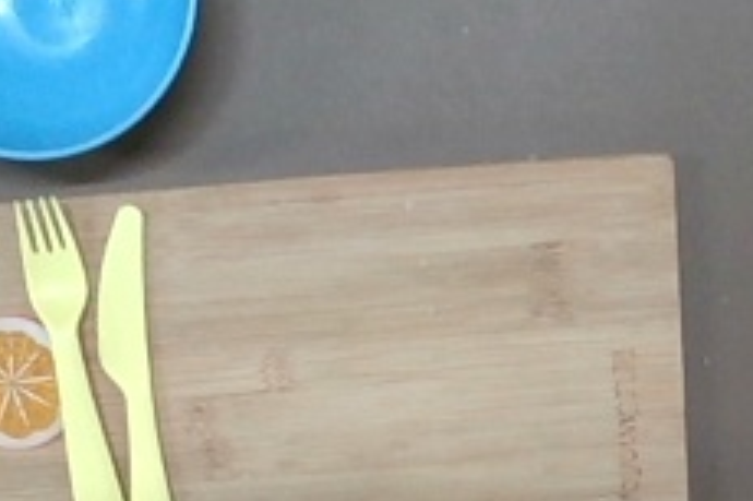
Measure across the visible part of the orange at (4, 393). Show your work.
True size: about 5.6 cm
Opposite edges: (4, 319), (4, 446)
Size in the image = 446 - 319 = 127 px
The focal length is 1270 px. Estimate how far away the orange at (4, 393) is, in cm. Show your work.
Distance = focal length * true size / size in the image = 1270 * 5.6 / 127 = 56.0 cm
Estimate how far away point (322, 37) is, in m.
0.546
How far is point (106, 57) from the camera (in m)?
0.531
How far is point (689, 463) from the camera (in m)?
0.579
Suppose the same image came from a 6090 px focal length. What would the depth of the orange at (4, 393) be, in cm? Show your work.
Distance = focal length * true size / size in the image = 6090 * 5.6 / 127 = 268.5 cm
